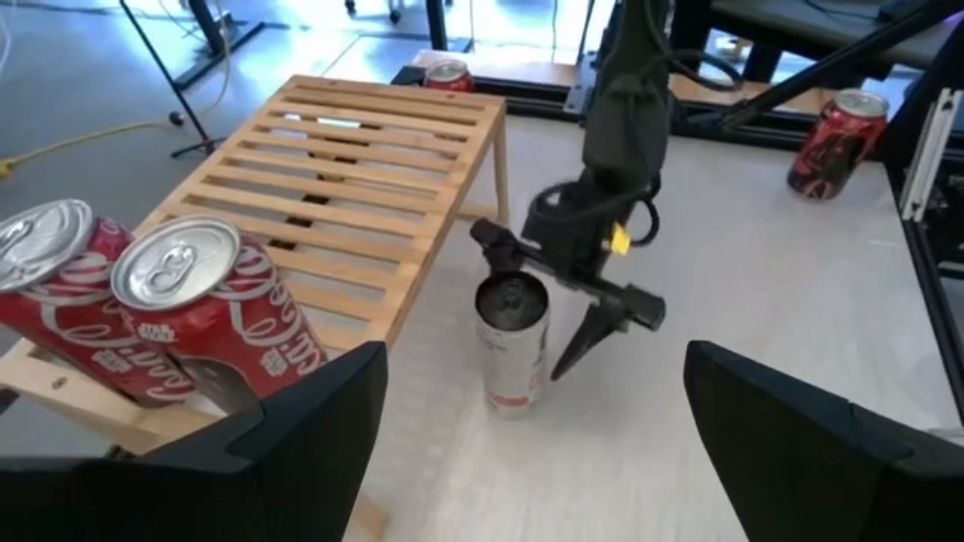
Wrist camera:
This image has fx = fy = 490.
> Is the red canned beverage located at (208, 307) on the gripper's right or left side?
left
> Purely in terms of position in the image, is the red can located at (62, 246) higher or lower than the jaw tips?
higher
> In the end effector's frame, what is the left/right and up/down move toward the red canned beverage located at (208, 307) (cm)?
left by 12.7; down by 2.6
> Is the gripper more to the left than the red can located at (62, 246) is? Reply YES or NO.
NO
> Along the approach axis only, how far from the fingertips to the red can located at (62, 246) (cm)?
10.8
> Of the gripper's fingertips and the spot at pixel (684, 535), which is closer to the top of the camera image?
the gripper's fingertips
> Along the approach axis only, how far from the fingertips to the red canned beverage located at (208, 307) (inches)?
3.5
